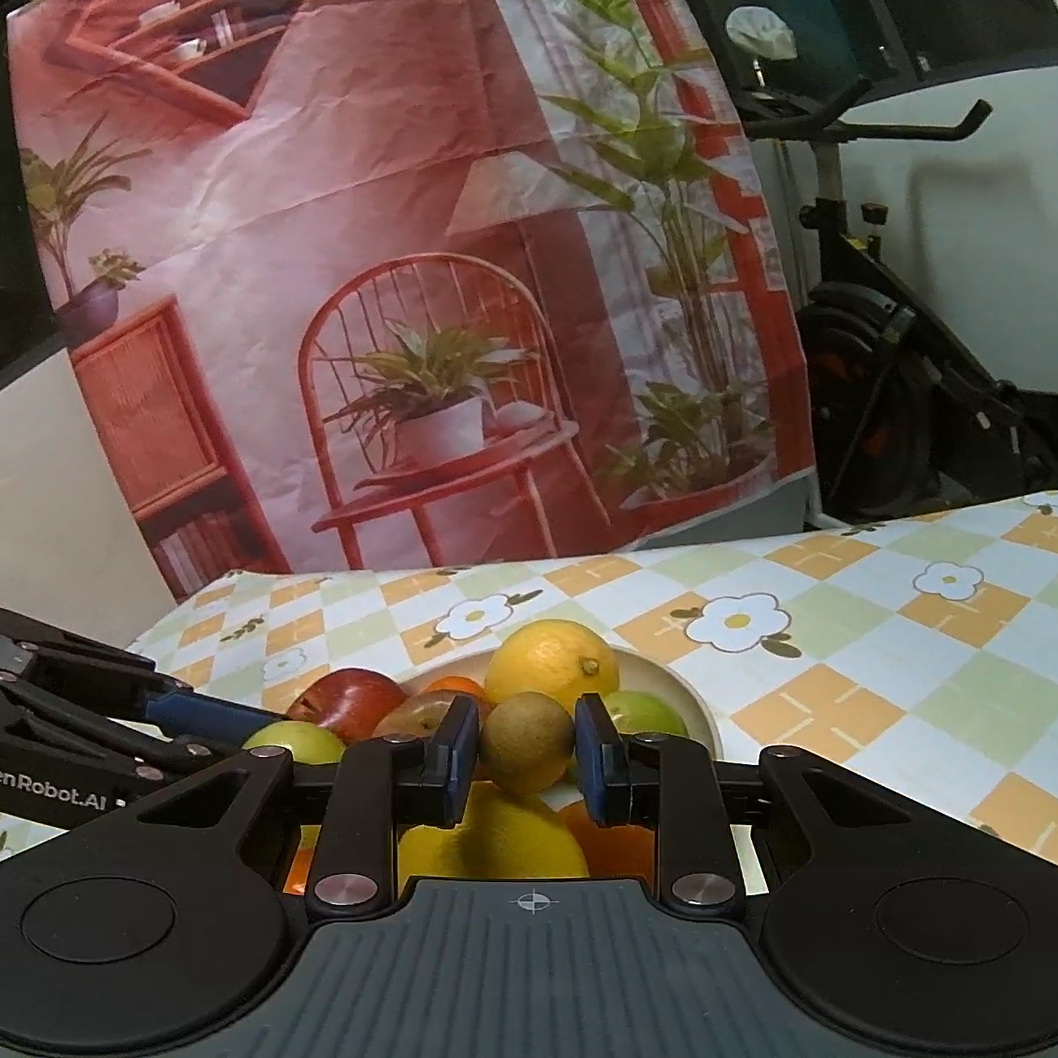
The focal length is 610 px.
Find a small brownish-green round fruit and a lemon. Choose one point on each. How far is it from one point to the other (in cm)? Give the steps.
Small brownish-green round fruit: at (524, 747), depth: about 13.6 cm
Lemon: at (506, 835), depth: about 13.2 cm
Gap in the image plane: about 2.1 cm
Depth gap = 13.6 - 13.2 = 0.4 cm
Total distance = sqrt(gap in the image plane^2 + depth gap^2) = sqrt(2.1^2 + 0.4^2) = 2.1 cm
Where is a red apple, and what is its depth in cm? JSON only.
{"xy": [348, 703], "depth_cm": 23.8}
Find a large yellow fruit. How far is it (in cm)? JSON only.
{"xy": [561, 659], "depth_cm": 22.5}
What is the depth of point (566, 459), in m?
1.007
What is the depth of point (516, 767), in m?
0.136
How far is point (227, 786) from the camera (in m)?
0.079
